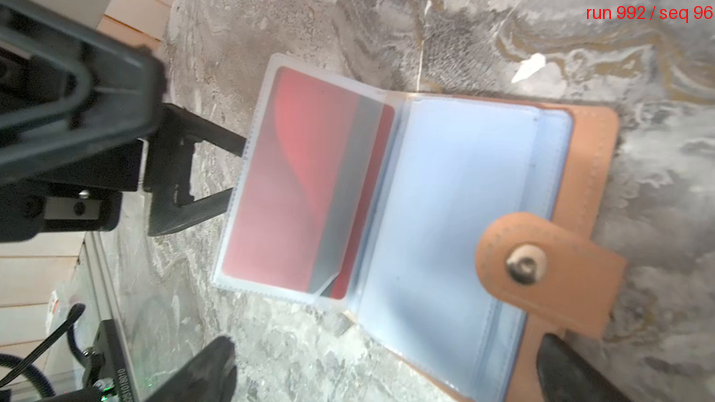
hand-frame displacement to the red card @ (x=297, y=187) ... left 3.8 centimeters; up 2.7 centimeters; forward 5.0 centimeters
